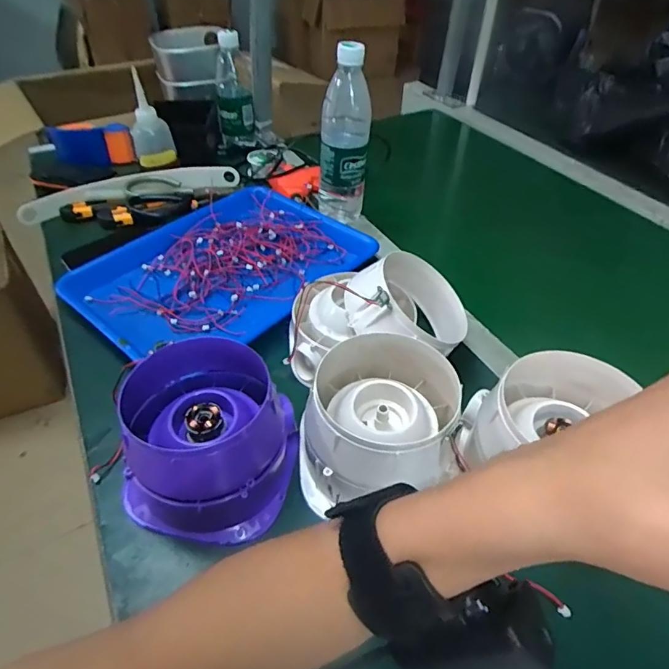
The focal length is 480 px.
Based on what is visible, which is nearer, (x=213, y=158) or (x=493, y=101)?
(x=213, y=158)

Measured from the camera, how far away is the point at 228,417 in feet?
1.260

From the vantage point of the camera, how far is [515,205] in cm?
113.5

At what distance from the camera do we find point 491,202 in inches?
47.06

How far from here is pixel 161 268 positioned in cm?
61.9

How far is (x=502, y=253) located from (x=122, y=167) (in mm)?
890

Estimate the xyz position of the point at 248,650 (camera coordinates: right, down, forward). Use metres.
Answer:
(-0.043, 0.156, 0.237)

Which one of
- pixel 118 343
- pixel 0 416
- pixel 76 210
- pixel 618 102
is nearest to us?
pixel 118 343

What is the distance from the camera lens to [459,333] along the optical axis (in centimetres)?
49.5

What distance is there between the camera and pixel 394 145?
3.843 ft

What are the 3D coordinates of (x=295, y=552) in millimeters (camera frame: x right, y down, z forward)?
(-20, 109, 241)

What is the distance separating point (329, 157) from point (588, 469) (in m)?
0.576

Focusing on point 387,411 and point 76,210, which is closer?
point 387,411

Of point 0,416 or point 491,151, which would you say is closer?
point 491,151

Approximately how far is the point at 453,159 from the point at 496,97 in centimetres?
15.7

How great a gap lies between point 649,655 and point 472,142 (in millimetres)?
1028

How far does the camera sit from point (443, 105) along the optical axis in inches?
42.65

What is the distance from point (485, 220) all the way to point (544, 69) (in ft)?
1.124

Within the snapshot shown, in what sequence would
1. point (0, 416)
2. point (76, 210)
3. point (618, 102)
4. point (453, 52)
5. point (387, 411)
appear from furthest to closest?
1. point (0, 416)
2. point (453, 52)
3. point (618, 102)
4. point (76, 210)
5. point (387, 411)

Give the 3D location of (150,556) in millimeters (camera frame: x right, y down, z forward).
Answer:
(-143, 173, 370)

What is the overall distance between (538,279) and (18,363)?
1.331 m

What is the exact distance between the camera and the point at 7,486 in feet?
3.930

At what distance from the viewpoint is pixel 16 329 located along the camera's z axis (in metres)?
1.196
